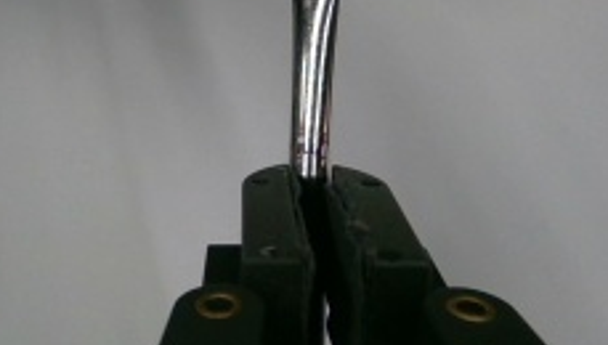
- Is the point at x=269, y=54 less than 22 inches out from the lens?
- Yes.
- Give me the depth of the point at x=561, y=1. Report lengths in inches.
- 11 inches.
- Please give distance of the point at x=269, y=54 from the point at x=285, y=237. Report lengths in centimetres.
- 20 centimetres.
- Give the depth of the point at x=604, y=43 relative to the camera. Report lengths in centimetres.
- 28 centimetres.
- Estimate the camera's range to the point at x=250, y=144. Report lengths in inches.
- 10 inches.
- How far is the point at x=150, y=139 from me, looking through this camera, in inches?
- 10 inches.
